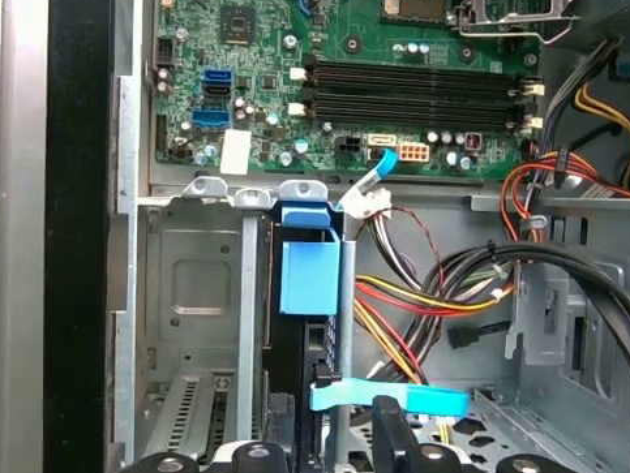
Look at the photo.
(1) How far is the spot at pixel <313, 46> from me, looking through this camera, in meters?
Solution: 0.315 m
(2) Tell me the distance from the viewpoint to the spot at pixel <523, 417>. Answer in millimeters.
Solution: 334 mm
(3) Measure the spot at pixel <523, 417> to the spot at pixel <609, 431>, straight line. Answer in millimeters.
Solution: 67 mm
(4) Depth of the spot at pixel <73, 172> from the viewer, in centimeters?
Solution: 15.6 cm
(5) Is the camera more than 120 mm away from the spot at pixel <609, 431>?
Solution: Yes
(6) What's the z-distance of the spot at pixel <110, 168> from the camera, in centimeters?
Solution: 16.0 cm
